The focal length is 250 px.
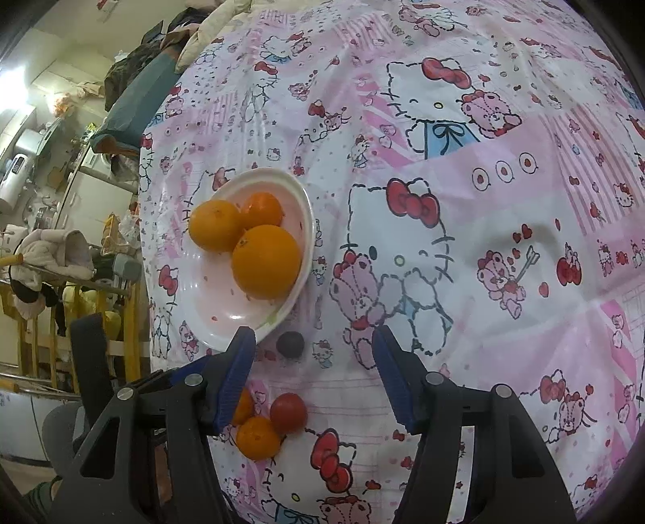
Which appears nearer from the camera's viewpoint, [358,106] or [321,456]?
[321,456]

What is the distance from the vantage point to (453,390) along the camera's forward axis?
6.6 cm

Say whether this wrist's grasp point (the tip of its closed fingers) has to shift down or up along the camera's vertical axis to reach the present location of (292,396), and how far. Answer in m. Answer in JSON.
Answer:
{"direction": "down", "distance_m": 0.068}

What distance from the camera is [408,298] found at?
165 mm

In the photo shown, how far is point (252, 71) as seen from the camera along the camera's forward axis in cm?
30.1

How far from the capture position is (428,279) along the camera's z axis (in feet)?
0.535

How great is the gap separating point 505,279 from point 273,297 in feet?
0.585

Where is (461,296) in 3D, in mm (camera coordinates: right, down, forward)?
(103, 19, 150)

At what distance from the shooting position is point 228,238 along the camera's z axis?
0.819 ft

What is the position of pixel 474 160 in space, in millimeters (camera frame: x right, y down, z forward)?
(125, -83, 148)

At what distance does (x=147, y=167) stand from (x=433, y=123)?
20.12 inches

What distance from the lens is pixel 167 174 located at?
1.282ft

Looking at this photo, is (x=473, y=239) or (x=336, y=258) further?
(x=336, y=258)

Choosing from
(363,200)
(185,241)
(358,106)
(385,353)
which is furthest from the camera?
(185,241)

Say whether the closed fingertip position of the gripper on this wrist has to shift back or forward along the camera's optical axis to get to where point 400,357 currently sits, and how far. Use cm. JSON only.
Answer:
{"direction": "back", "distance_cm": 4.2}

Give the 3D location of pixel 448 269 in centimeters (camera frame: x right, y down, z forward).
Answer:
(9.7, 0.0, 15.9)

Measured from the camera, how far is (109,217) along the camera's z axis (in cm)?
161.5

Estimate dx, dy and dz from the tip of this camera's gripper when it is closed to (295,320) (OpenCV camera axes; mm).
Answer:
(-16, 9, 84)

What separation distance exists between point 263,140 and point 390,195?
18.6cm

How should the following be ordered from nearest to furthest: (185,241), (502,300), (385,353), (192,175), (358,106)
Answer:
(385,353) < (502,300) < (358,106) < (185,241) < (192,175)

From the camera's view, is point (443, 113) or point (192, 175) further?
point (192, 175)

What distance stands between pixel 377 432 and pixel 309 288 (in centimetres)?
13.0

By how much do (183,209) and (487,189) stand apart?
0.374 metres

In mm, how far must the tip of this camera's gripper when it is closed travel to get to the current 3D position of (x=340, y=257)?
75

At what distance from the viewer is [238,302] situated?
0.258 m

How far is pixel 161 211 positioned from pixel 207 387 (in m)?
0.390

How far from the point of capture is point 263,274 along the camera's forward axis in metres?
0.189
